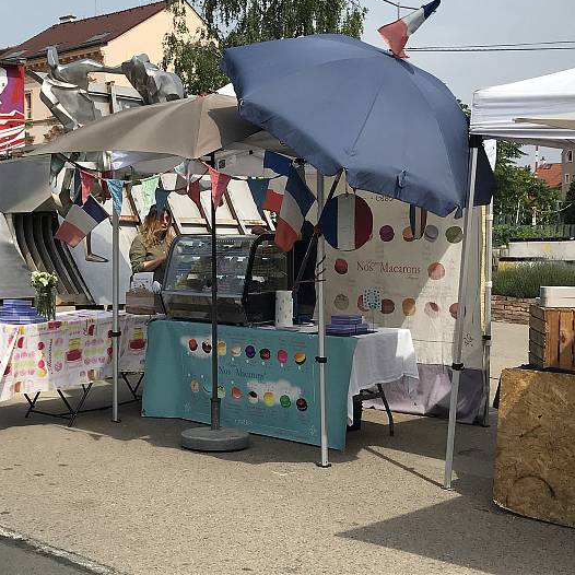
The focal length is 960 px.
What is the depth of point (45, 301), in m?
8.195
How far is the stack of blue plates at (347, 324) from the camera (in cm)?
732.0
